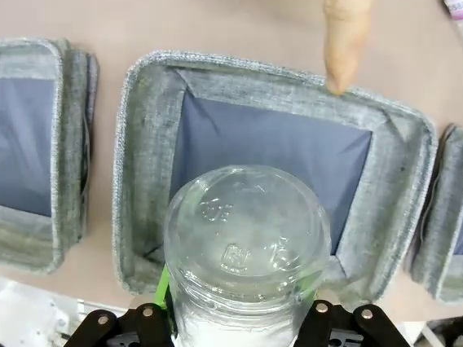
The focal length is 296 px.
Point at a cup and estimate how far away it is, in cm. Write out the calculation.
Location: (246, 240)
Opposite edges: (167, 269), (326, 266)
Span in pixels = sqrt((326 - 167)**2 + (269 - 266)**2) = 159 px
True span ~ 5.9 cm
Depth = focal length * true span / span in pixels = 296 * 5.9 / 159 = 11.0 cm
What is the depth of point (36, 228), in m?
0.32
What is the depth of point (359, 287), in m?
0.31
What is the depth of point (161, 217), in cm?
31.7
